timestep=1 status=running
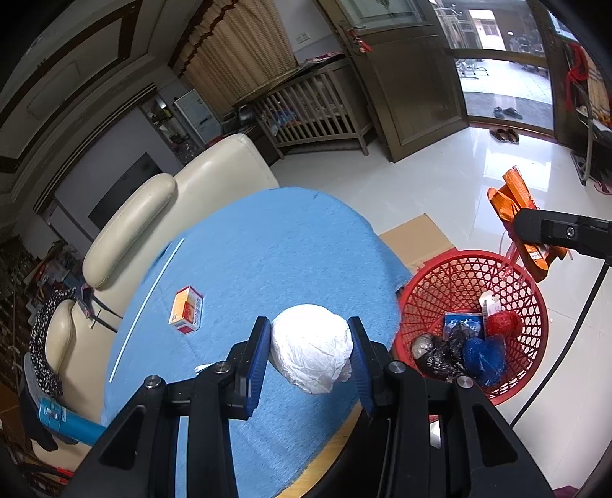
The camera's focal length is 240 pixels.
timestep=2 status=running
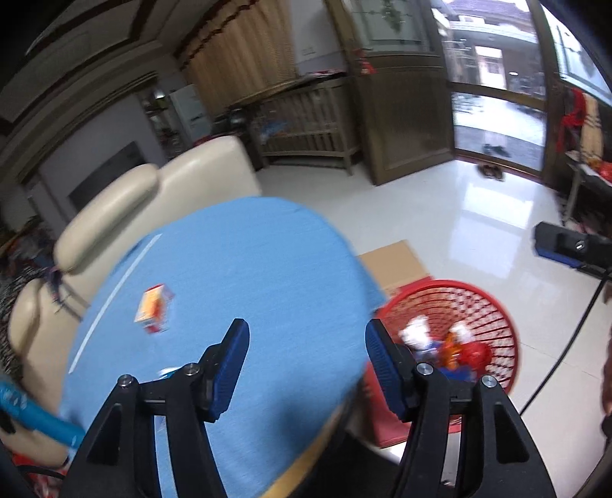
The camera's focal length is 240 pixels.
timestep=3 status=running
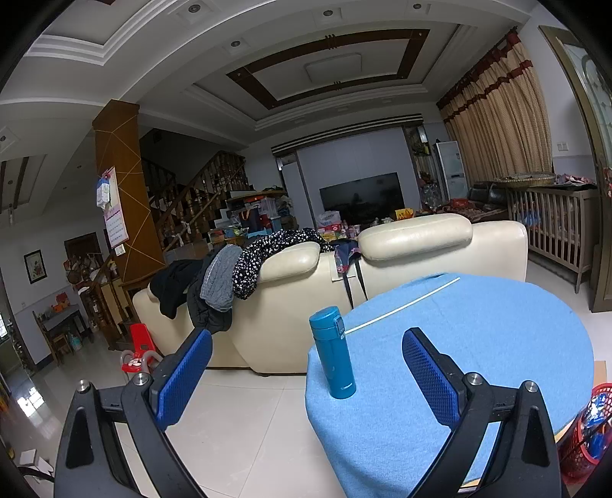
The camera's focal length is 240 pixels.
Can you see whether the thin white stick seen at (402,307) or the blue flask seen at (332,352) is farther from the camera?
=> The thin white stick
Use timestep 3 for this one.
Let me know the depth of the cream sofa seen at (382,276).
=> Approx. 98.1 centimetres
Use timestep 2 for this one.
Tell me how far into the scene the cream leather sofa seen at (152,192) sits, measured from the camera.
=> Approx. 69.4 centimetres
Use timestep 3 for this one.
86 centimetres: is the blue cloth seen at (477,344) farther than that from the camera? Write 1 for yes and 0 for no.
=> 0
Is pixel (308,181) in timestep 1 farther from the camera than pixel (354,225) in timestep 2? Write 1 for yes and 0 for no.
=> 1
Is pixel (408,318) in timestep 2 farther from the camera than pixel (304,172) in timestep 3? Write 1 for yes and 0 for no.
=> 0
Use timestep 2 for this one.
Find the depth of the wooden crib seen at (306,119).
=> Approx. 178.0 centimetres
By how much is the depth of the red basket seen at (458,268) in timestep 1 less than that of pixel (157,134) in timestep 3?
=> 350.3 centimetres
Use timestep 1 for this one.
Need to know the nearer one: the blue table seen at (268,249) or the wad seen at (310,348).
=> The wad
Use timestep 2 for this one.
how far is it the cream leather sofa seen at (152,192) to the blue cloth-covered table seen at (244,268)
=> Approx. 57.4 centimetres
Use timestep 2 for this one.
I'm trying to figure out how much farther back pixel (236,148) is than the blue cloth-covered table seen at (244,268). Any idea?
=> Approx. 43.5 centimetres
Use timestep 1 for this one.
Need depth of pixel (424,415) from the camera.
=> Approx. 5.2 centimetres
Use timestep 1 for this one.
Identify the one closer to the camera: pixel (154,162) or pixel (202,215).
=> Pixel (202,215)
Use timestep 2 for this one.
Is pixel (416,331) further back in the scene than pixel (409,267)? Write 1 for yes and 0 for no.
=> 0
